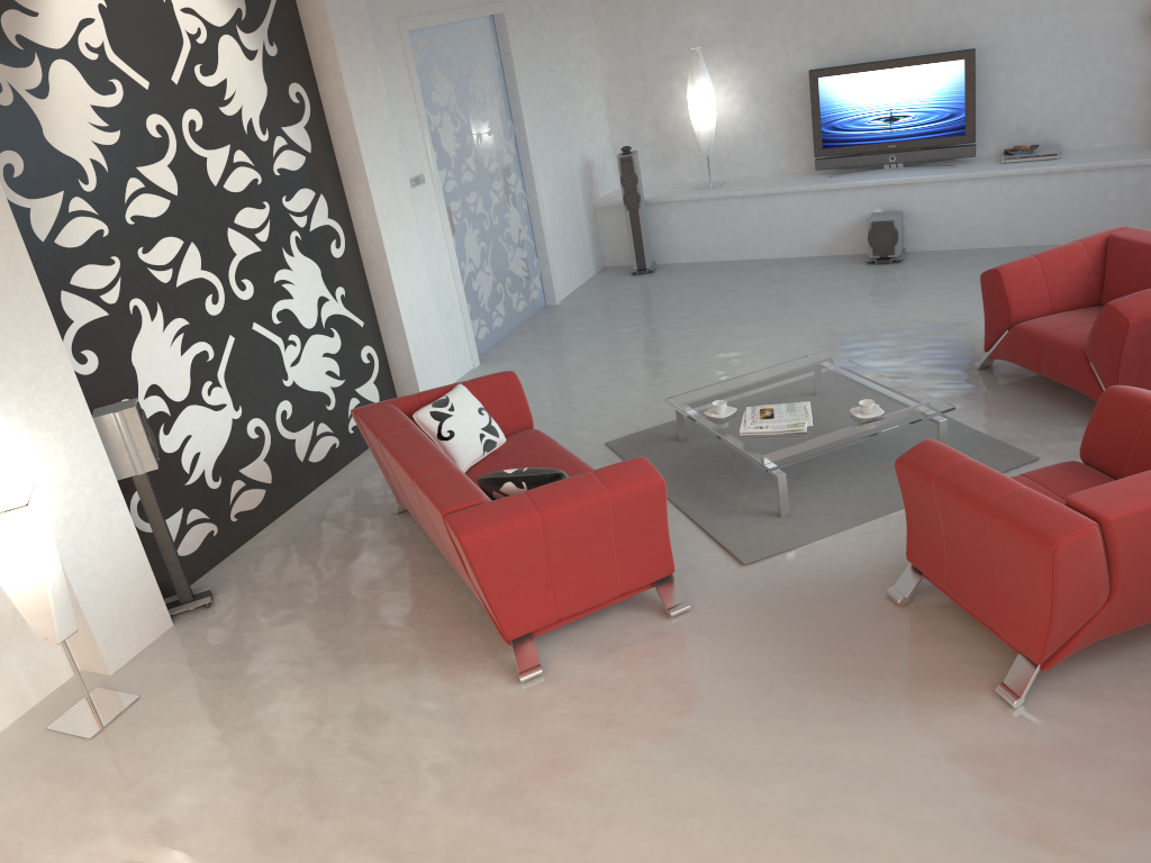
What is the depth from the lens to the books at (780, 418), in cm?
526.0
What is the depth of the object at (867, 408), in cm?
514.5
